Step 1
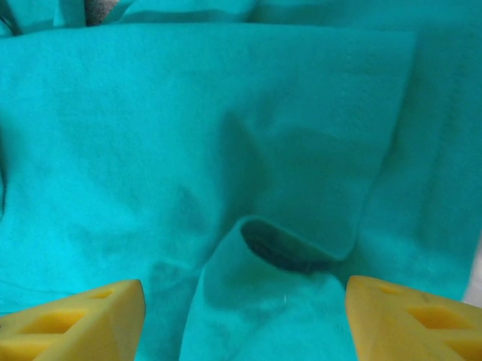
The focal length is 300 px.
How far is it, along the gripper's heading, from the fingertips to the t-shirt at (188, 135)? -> 5.2 centimeters
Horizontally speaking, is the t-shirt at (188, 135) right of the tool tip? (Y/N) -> N
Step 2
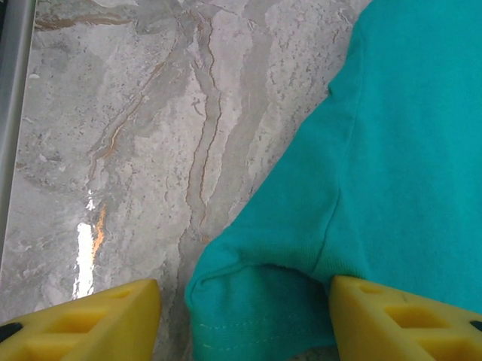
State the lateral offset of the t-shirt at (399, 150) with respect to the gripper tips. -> Right 6.5 centimeters
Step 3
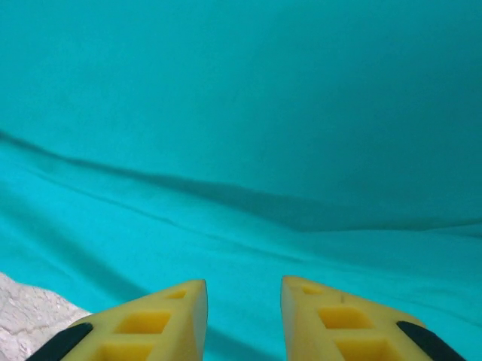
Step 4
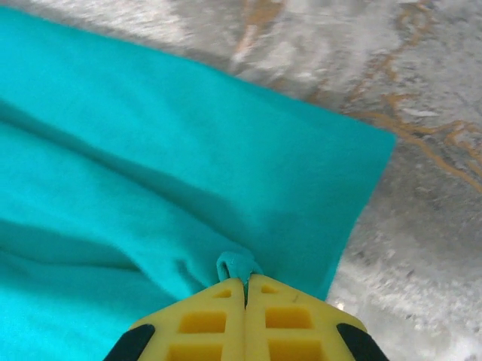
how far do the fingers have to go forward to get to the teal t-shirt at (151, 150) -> 4.2 centimeters
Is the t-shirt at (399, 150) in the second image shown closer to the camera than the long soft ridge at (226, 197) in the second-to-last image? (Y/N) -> Y
